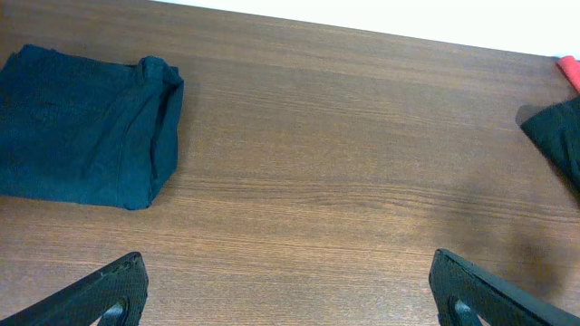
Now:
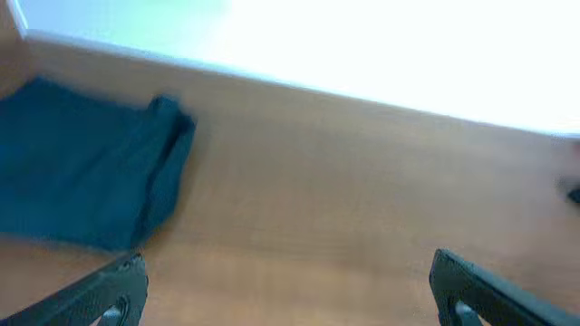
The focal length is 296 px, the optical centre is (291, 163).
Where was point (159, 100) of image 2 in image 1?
[147, 60]
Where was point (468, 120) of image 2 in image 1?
[454, 44]
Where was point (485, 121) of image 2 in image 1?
[472, 44]
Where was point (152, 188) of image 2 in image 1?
[155, 152]
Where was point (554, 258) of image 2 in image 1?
[493, 184]
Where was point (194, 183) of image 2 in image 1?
[190, 138]
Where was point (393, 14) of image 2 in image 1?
out of view
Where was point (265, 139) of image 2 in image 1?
[249, 85]
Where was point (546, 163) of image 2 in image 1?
[521, 89]
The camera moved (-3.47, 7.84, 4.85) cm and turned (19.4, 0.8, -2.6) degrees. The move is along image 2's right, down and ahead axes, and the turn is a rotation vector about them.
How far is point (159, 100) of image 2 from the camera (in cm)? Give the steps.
Match in image 1: (147, 60)
Lens distortion: small
Without the rotation = (147, 60) rotated by (-19.4, -0.8, 2.6) degrees = (153, 158)
Disparity in y = 158 - 100 = 58 px
Pixels from centre = 158 - 163 = -5 px
Depth = (focal length × move down - pixels from centre × move ahead) / disparity = (296 × 7.84 - (-5) × 4.85) / 58 = (2320.64 - (-24.25)) / 58 = 2344.89 / 58 = 40.4 cm
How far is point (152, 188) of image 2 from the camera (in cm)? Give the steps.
Match in image 1: (155, 152)
Lens distortion: small
Without the rotation = (155, 152) rotated by (-19.4, -0.8, 2.6) degrees = (142, 248)
Disparity in y = 248 - 188 = 60 px
Pixels from centre = 248 - 163 = 85 px
Depth = (focal length × move down - pixels from centre × move ahead) / disparity = (296 × 7.84 - 85 × 4.85) / 60 = (2320.64 - 412.25) / 60 = 1908.39 / 60 = 31.8 cm
